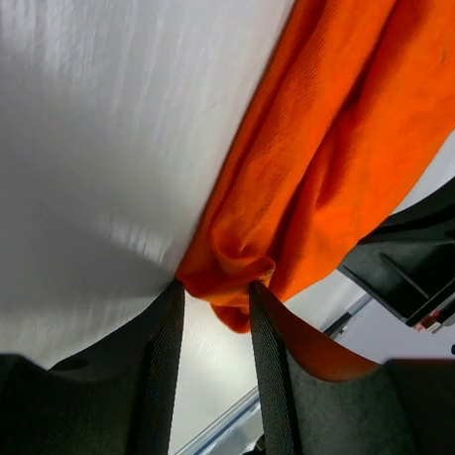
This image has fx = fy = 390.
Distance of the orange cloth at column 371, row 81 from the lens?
Close to 13.5 cm.
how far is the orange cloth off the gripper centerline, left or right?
5.6 cm right, roughly.
